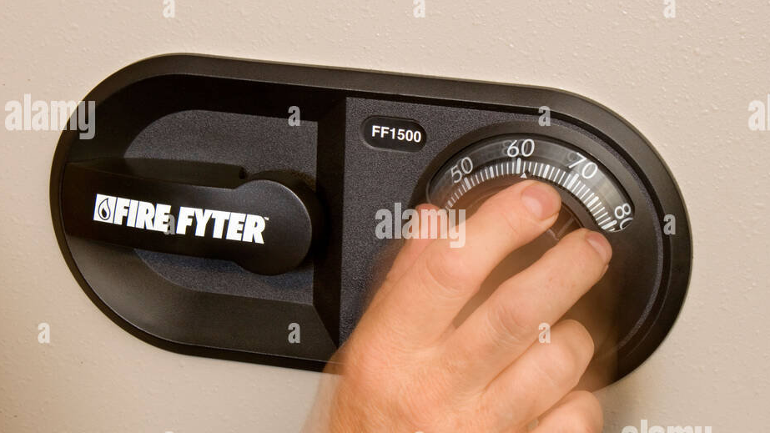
Please estimate the real-world length of the black lever handle, taking its longest visible dimension. Tell me briefly.
Maybe 0.090 meters.
0.1 meters wide hole, the combination dial at (583,205) pass or not
yes
Looking at the picture, what's the actual width of the black lever handle? Tell me briefly.
Around 0.032 meters, I'd say.
How far is the combination dial at (583,205) from me, looking through this camera? Tell me briefly.
About 0.515 meters.
